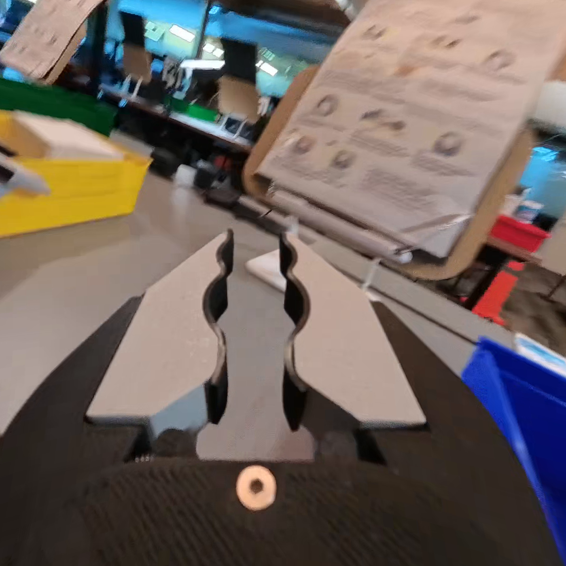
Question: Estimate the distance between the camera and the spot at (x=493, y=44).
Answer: About 45.6 centimetres

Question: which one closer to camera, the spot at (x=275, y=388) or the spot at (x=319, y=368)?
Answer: The spot at (x=319, y=368)

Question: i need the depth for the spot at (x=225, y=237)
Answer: About 12.3 centimetres

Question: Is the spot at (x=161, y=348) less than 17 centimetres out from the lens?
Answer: Yes

